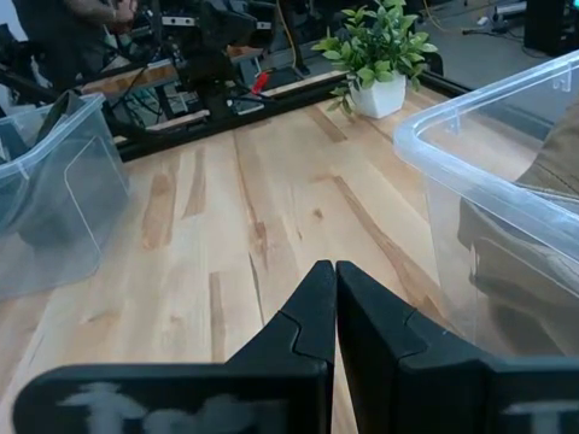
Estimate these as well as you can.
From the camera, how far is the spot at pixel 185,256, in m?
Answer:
Close to 0.434 meters.
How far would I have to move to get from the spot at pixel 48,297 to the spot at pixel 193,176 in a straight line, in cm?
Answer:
Best guess: 25.6 centimeters.
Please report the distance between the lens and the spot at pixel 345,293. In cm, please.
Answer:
It's 8.7 centimeters away.
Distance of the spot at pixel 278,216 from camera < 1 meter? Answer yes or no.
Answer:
Yes.
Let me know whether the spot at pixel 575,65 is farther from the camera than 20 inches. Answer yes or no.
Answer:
No.
